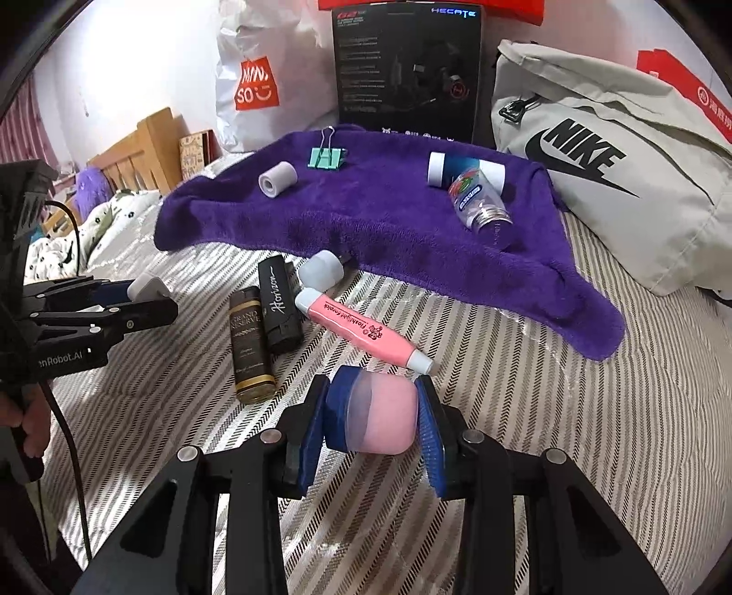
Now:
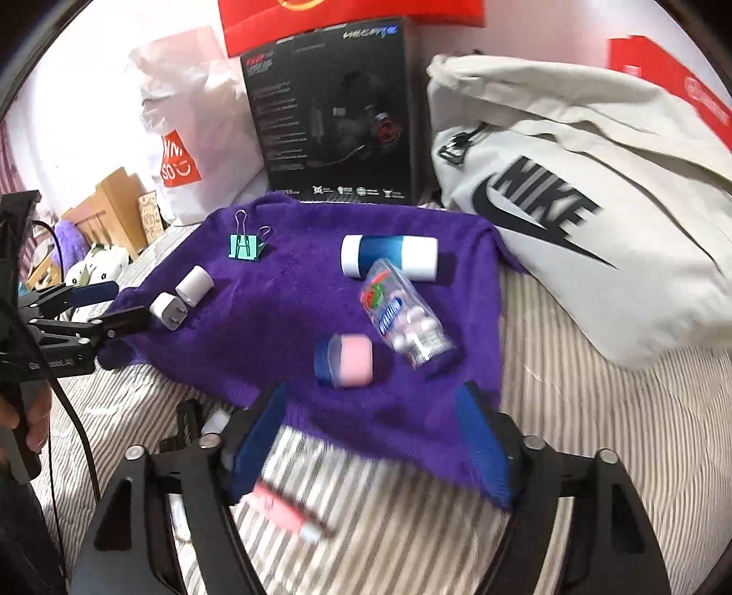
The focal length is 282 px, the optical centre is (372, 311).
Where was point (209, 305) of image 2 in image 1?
[291, 195]
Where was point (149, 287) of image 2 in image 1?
[225, 179]
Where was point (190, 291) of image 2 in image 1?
[277, 178]
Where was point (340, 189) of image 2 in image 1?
[407, 132]
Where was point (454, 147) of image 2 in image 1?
[512, 110]
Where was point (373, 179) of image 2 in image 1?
[437, 128]
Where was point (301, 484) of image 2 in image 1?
[406, 320]
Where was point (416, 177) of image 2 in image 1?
[475, 131]
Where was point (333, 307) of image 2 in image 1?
[419, 202]
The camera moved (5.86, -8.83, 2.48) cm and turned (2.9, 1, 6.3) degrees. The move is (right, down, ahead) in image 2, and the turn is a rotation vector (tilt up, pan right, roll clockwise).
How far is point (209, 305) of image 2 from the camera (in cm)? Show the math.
Match in image 1: (291, 195)
Lens distortion: too large to triangulate
Depth by eye ≈ 23.9 cm
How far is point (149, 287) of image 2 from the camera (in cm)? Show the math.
Match in image 1: (225, 179)
Lens distortion: too large to triangulate
Depth by eye ≈ 23.0 cm
